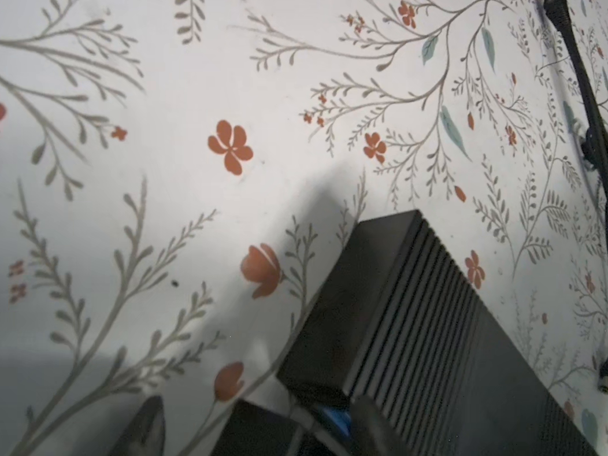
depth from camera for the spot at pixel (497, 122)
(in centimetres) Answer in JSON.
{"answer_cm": 25.9}
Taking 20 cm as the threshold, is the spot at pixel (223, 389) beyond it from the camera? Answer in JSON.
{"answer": false}
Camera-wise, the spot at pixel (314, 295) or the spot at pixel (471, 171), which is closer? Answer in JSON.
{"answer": "spot at pixel (314, 295)"}
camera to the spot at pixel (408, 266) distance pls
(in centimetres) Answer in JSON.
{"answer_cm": 13.0}
